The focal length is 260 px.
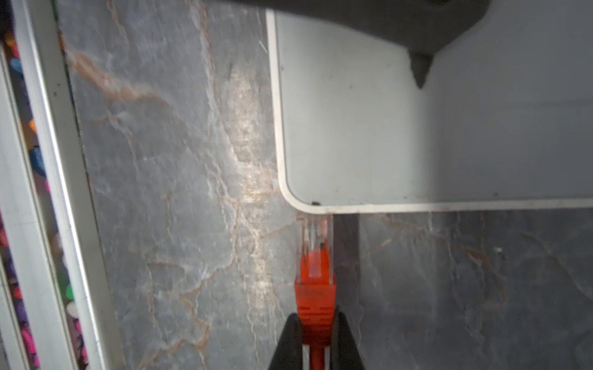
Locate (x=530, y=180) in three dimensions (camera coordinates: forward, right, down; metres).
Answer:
(0.067, 0.064, -0.001)

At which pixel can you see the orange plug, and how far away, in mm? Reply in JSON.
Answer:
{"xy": [315, 278], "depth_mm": 85}

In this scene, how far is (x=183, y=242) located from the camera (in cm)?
11.6

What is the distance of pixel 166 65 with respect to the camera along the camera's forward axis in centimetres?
10.4

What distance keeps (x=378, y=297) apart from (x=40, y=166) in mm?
163

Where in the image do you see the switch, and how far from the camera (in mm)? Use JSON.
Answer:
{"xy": [461, 137], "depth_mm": 69}

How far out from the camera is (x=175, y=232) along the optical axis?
0.116 m

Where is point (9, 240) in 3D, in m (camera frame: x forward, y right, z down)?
(0.137, -0.138, 0.025)

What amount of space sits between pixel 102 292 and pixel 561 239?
0.199 metres

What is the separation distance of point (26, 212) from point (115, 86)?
7.6 cm

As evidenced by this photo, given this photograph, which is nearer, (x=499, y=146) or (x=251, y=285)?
(x=499, y=146)

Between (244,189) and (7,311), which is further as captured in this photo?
(7,311)

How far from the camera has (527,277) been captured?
0.091m

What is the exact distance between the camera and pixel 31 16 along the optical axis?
113 mm

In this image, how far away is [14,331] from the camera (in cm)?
14.7

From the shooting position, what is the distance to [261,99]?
99mm

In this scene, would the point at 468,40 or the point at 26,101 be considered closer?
the point at 468,40

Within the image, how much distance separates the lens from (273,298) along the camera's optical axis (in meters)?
0.112
